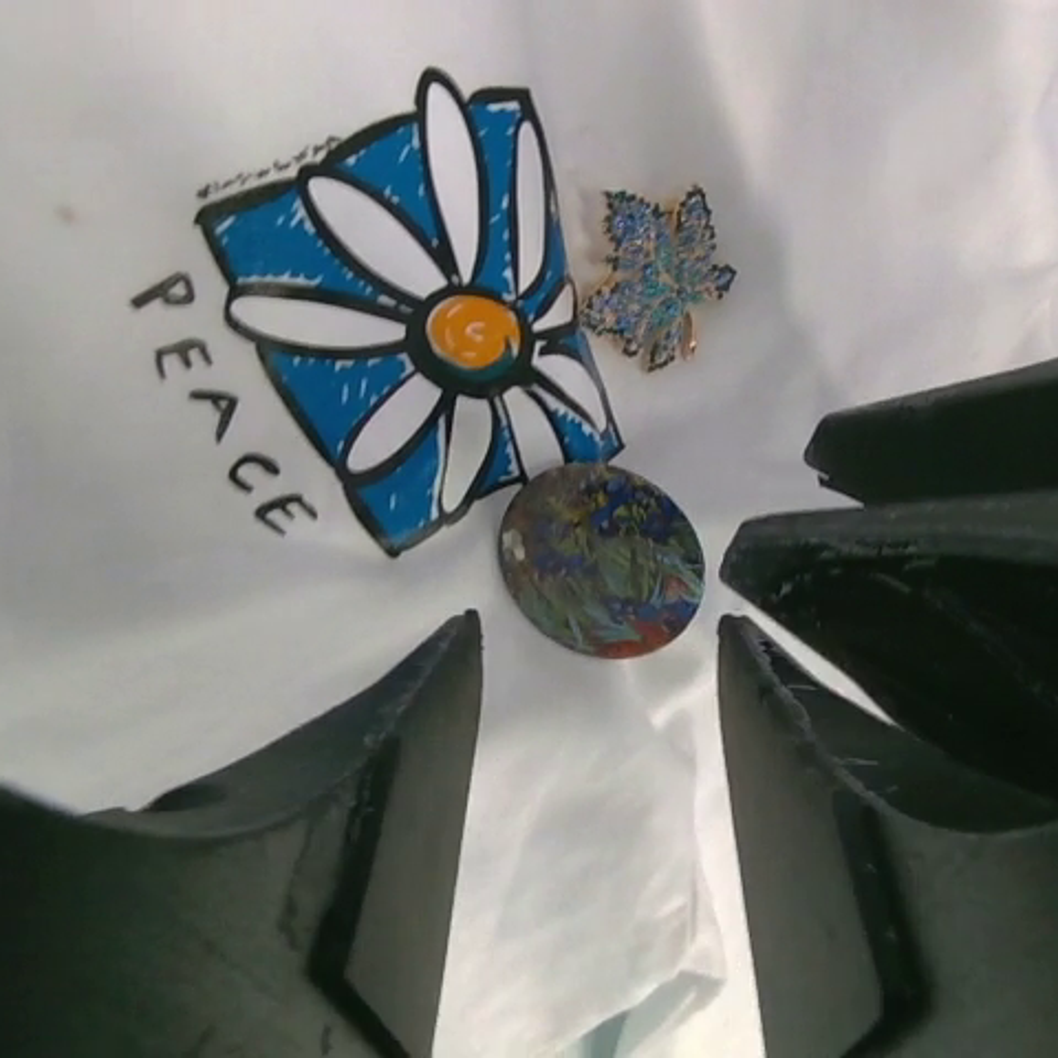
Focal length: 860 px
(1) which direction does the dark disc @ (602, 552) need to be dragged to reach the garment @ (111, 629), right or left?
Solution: left
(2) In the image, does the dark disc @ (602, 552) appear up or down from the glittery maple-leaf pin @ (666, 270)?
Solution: down
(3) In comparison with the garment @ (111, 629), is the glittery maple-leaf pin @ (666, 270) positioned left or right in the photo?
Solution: right
